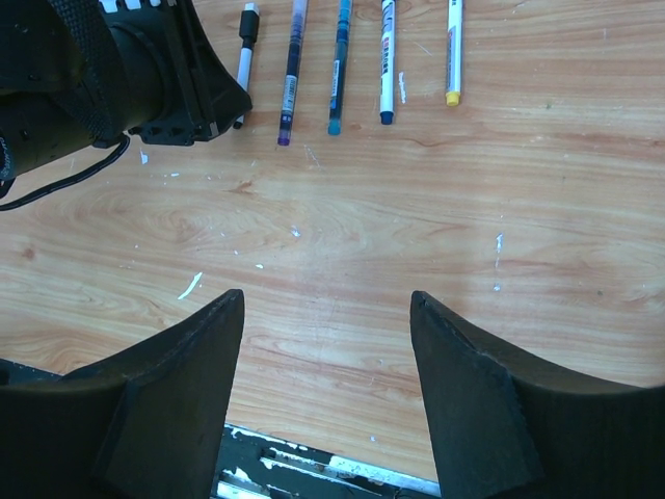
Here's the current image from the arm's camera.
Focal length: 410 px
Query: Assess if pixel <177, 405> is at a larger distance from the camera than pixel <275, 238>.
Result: No.
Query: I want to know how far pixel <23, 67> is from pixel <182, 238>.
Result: Approx. 21.9cm.
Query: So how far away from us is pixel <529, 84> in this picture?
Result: Approx. 29.2cm.
